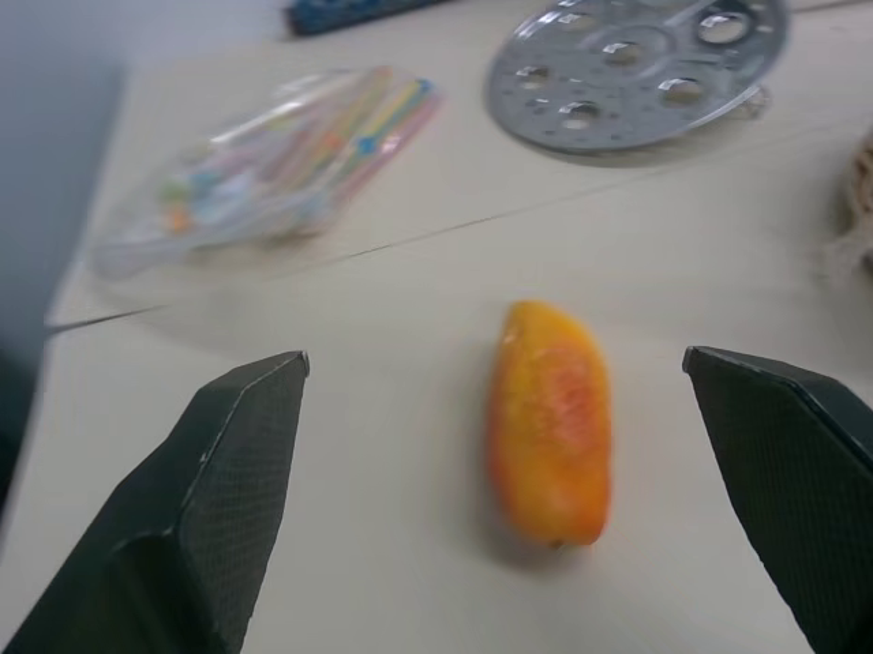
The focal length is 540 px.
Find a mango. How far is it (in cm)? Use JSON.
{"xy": [550, 420], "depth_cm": 22.8}
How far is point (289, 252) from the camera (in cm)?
37.7
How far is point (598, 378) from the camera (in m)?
0.241
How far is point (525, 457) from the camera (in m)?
0.222
